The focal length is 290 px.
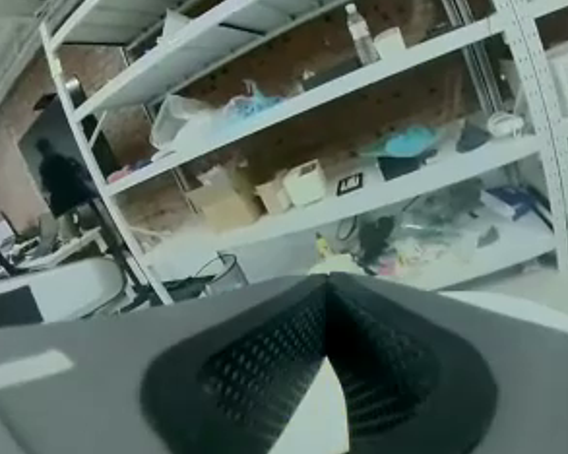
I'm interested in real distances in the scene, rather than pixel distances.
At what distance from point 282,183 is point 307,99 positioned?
1.353 feet

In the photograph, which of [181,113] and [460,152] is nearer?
[460,152]

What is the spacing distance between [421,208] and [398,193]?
454 mm

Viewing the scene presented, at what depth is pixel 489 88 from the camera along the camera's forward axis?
105.4 cm

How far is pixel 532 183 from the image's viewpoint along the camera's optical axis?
1.114 m

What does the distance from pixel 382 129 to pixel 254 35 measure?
0.832 m

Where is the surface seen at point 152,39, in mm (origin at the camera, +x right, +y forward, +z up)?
(-889, 1550, 1114)

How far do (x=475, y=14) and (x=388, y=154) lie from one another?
2.890 feet

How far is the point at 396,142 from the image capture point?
96.6 centimetres

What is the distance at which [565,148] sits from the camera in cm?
67.8

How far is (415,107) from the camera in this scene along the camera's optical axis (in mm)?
1298

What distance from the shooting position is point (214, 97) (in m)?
1.652

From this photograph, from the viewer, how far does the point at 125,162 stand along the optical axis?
7.214 ft

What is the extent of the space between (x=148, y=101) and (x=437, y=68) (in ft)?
5.787

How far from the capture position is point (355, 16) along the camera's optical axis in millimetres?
769

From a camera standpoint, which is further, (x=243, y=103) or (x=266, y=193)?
(x=266, y=193)

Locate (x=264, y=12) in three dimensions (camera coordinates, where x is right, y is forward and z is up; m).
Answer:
(-0.109, 0.995, 0.866)

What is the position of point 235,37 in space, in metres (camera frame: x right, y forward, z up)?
(-0.254, 1.166, 0.851)

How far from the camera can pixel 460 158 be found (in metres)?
0.879

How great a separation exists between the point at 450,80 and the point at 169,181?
1910mm

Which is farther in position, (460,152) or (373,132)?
(373,132)
